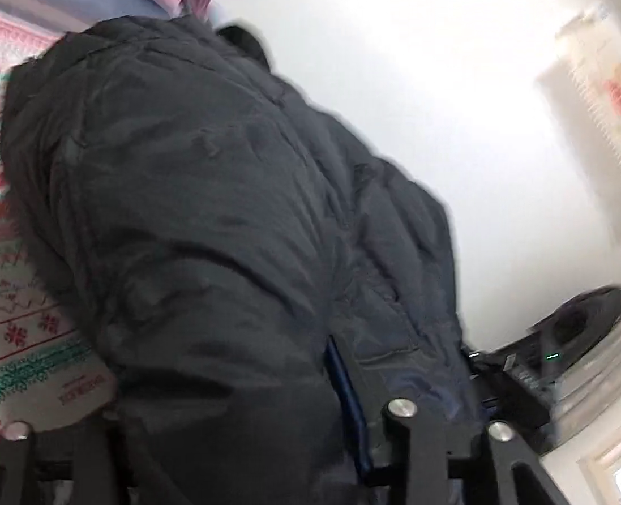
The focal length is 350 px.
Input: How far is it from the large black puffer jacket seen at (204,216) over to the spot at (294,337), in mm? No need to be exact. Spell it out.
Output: Forty millimetres.
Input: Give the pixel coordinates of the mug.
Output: Mug not visible.
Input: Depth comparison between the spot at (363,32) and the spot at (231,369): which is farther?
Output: The spot at (363,32).
